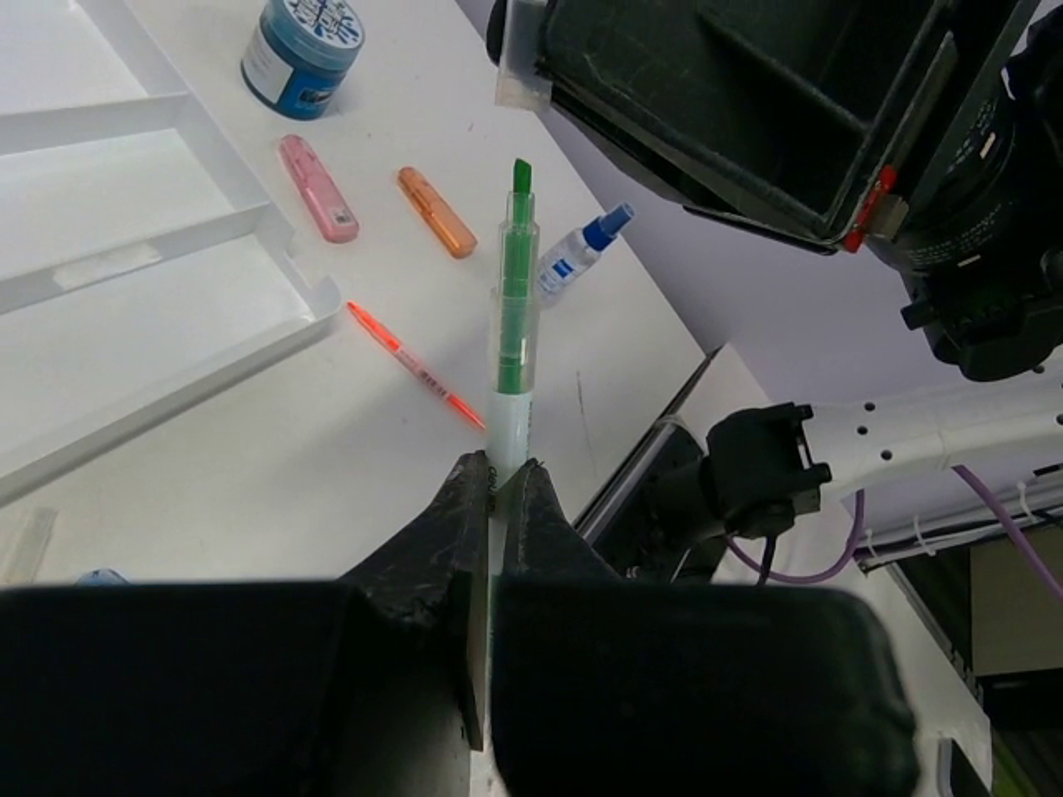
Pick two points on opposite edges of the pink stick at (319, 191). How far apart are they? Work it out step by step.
Actual size ~ 8.7 cm
Endpoints: (290, 135), (346, 241)
Size in pixels = sqrt((346 - 290)**2 + (241 - 135)**2) = 120 px
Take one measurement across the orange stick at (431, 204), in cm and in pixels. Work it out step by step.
Actual size ~ 8.8 cm
Endpoints: (403, 167), (469, 255)
Size in pixels = sqrt((469 - 403)**2 + (255 - 167)**2) = 110 px
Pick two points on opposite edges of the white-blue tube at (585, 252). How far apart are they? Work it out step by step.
Actual size ~ 3.1 cm
Endpoints: (568, 234), (595, 263)
Size in pixels = sqrt((595 - 568)**2 + (263 - 234)**2) = 40 px
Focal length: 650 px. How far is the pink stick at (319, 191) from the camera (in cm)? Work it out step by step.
Depth = focal length * actual size / size in pixels = 650 * 8.7 / 120 = 47.1 cm
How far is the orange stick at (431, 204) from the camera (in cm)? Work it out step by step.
Depth = focal length * actual size / size in pixels = 650 * 8.8 / 110 = 52.0 cm
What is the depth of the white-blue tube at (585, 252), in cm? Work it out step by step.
Depth = focal length * actual size / size in pixels = 650 * 3.1 / 40 = 50.4 cm
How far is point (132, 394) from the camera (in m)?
0.328
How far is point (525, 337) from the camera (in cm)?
12.8
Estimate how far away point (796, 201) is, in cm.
14.1
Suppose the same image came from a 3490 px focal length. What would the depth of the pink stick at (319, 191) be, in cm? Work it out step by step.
Depth = focal length * actual size / size in pixels = 3490 * 8.7 / 120 = 253.0 cm
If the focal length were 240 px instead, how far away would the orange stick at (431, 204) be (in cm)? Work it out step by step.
Depth = focal length * actual size / size in pixels = 240 * 8.8 / 110 = 19.2 cm
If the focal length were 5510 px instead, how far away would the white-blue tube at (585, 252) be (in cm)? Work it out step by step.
Depth = focal length * actual size / size in pixels = 5510 * 3.1 / 40 = 427.0 cm
